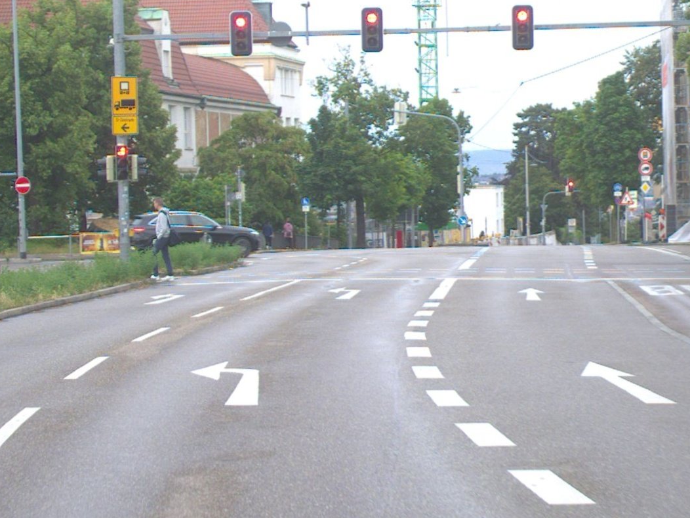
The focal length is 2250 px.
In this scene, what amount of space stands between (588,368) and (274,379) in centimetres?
341

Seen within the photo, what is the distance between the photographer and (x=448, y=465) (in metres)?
13.6

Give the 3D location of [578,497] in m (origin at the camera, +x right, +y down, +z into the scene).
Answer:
(1.24, 1.26, 11.90)

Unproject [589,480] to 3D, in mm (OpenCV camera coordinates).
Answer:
(1394, 1256, 12819)

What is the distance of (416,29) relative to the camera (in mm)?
52985

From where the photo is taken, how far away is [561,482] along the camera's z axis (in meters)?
12.5

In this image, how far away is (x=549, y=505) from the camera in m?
11.5

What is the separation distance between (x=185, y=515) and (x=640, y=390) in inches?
321

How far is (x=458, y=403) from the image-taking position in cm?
1760

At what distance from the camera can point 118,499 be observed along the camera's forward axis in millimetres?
11979

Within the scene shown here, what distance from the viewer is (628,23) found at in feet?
172

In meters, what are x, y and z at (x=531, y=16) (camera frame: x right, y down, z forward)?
(4.35, -5.63, 52.30)

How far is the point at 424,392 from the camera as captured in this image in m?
18.8

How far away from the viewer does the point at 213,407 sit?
1734 cm
